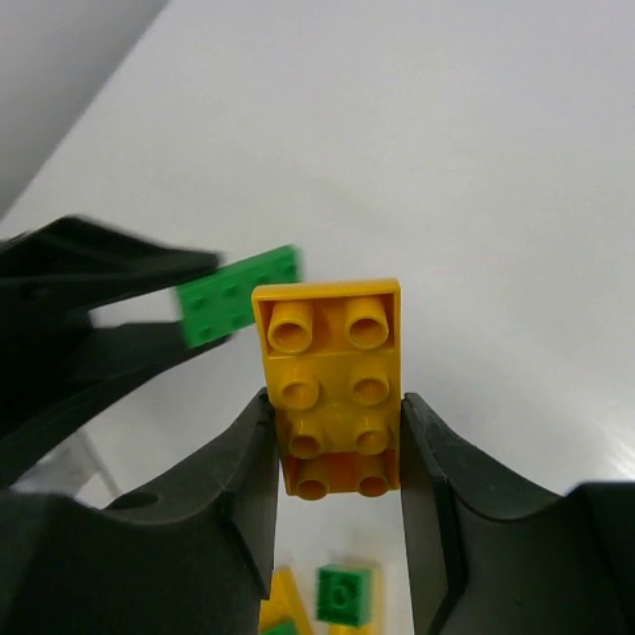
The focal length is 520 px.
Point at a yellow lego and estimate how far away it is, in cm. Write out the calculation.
Location: (328, 334)
Endpoints: (269, 393), (400, 387)
Size in the image = sqrt((400 - 269)^2 + (393 - 387)^2) = 131 px
Real size ≈ 3.1 cm
Depth = focal length * real size / size in the image = 520 * 3.1 / 131 = 12.3 cm
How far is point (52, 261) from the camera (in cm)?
23.3
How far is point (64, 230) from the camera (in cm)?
24.2
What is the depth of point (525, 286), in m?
0.363
